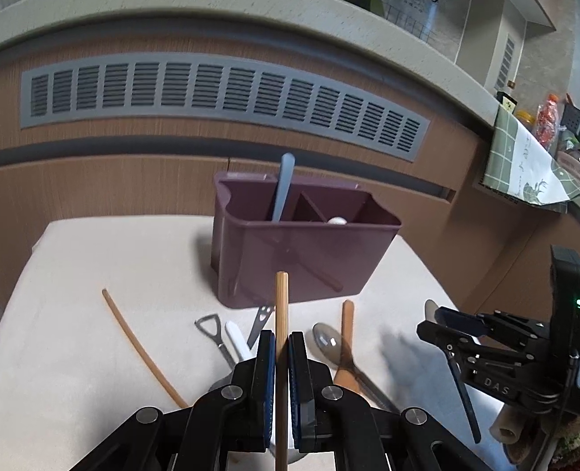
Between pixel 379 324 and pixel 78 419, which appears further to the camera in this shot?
pixel 379 324

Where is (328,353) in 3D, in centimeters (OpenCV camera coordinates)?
(3.7, 10.8, 23.5)

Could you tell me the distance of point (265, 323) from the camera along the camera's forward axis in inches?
10.09

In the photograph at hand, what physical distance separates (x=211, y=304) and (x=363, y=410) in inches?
8.63

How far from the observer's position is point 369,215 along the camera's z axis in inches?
12.68

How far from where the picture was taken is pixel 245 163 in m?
0.353

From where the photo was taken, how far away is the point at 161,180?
12.93 inches

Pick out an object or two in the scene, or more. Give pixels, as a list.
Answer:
- slim bamboo chopstick [282, 312]

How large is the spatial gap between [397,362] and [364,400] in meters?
0.221

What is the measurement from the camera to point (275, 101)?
0.312 meters

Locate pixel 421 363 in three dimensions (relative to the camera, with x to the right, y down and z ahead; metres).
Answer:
(0.150, 0.139, 0.256)

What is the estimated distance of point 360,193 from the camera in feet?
1.059

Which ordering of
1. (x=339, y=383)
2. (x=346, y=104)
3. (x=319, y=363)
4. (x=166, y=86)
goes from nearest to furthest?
1. (x=319, y=363)
2. (x=339, y=383)
3. (x=166, y=86)
4. (x=346, y=104)

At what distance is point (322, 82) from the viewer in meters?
0.311

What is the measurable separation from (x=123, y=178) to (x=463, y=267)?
0.808 meters

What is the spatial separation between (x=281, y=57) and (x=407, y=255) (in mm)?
366

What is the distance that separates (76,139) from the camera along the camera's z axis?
25.8 cm
